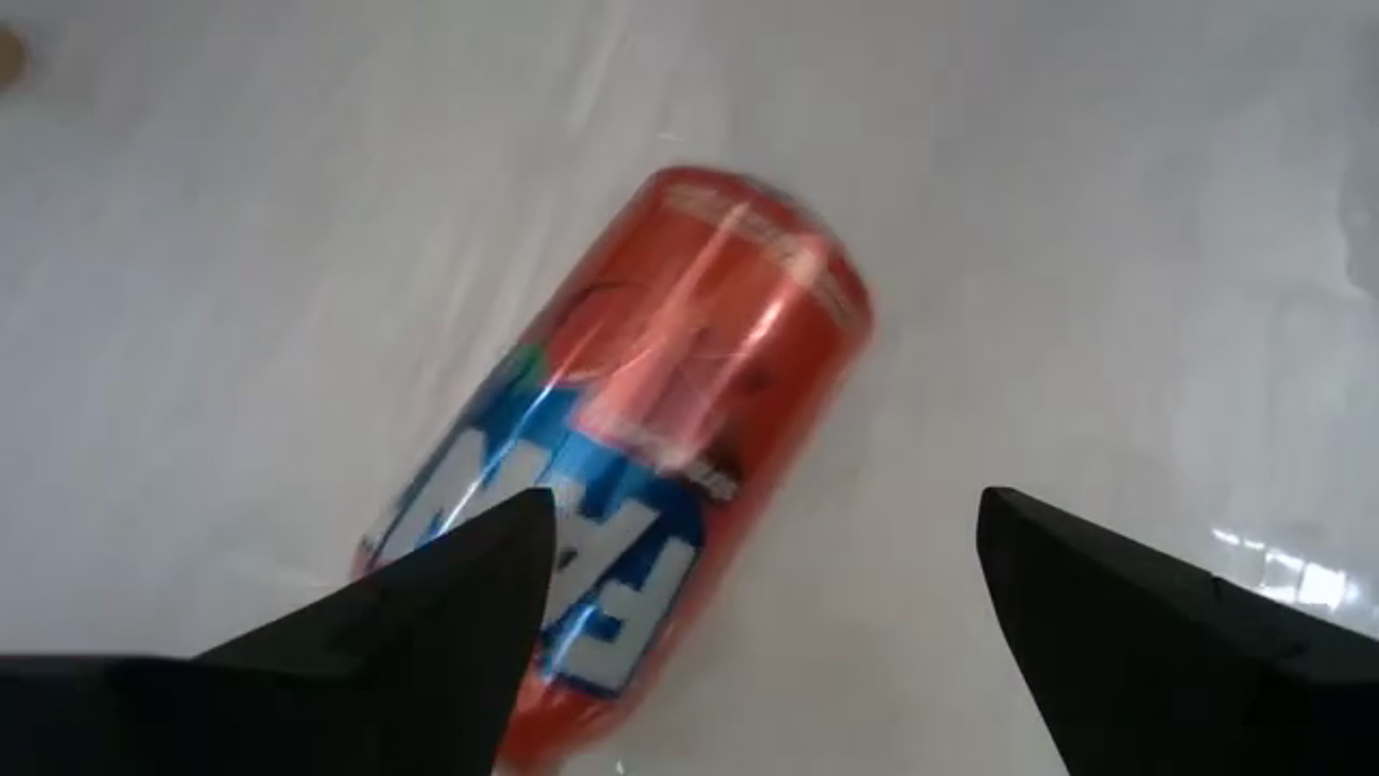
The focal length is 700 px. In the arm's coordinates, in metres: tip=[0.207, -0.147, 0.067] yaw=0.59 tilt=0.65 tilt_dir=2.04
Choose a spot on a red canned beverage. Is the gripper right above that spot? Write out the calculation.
Red canned beverage: pixel (643, 410)
Spot straight below the gripper: (729, 538)
Error right in the picture ≈ -0.018 m
Error up in the picture ≈ 0.023 m
Picture right, in the arm's axes = (cos(yaw), sin(yaw)) = (cos(0.59), sin(0.59)) = (0.831, 0.556)
Picture up, in the arm's axes = (-sin(yaw), cos(yaw)) = (-0.556, 0.831)
Move = error right × picture right + error up × picture up = -0.018 × (0.831, 0.556) + 0.023 × (-0.556, 0.831) = (-0.028, 0.009) m
New position = tip + move = (0.207, -0.147) + (-0.028, 0.009) = (0.179, -0.138) m
Length of the move = √((-0.028)² + 0.009²) = 0.029 m
Lined up (within 0.02 m)? 0.029 ≥ 0.02, so no
